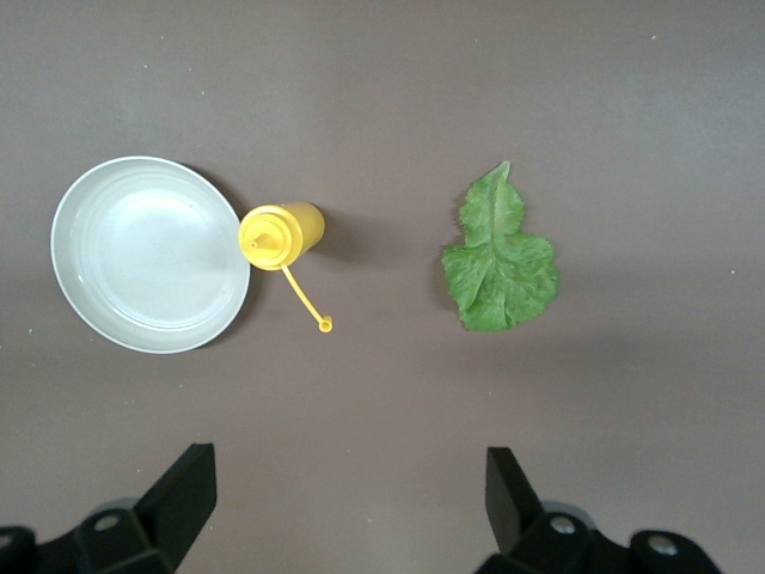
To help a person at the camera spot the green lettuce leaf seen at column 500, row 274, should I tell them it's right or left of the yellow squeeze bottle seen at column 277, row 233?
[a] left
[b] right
b
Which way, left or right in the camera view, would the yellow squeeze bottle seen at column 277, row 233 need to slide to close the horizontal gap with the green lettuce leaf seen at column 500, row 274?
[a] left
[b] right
b
